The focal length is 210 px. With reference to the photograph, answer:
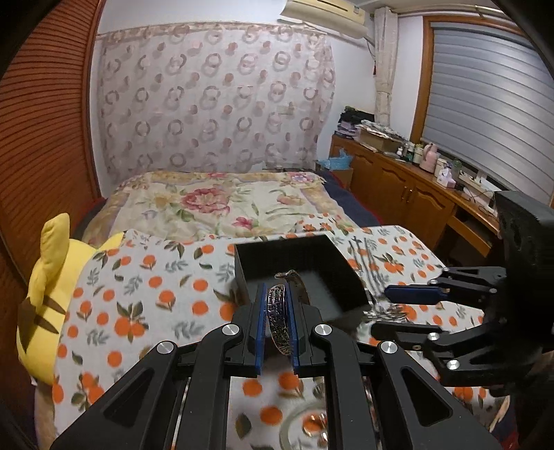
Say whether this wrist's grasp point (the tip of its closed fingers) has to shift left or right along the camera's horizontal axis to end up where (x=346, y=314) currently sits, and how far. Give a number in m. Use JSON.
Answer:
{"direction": "right", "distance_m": 0.068}

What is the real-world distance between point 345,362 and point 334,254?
0.721 feet

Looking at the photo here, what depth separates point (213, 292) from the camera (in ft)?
0.85

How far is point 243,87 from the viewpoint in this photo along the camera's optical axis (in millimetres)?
1587

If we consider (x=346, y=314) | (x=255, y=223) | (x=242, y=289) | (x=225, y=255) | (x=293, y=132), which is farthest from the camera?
(x=293, y=132)

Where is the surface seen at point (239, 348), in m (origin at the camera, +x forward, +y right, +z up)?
(0.073, -0.014, -0.044)

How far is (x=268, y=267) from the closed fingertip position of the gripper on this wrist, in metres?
0.16

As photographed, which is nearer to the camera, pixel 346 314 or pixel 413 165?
pixel 346 314

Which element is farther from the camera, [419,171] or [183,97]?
[183,97]

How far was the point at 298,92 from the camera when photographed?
172.0cm

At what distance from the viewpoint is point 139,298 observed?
0.23 metres

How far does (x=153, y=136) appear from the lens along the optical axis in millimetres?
1571

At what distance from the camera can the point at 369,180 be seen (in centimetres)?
169.1

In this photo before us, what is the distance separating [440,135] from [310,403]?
6.878 feet

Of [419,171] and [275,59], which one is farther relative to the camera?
[275,59]

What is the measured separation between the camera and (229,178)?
1283mm

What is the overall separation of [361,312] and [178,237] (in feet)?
2.41

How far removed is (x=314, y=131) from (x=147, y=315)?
2208 millimetres

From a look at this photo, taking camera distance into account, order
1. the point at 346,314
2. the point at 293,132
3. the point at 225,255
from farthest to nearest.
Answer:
the point at 293,132 → the point at 225,255 → the point at 346,314

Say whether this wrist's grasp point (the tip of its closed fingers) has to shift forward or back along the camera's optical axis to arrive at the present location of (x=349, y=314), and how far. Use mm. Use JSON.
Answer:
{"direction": "forward", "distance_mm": 61}

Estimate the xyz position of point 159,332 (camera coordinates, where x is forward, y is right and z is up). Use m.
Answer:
(0.198, -0.134, -0.111)

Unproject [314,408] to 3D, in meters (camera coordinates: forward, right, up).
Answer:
(0.155, 0.037, -0.168)

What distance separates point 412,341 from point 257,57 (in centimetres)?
216.2

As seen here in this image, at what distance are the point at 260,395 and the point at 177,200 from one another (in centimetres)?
103.9

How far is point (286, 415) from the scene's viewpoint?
14.7cm

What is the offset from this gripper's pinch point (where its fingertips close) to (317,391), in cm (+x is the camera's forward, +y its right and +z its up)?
(4.0, 4.1, -12.2)

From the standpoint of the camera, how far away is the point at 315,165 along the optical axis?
6.888 ft
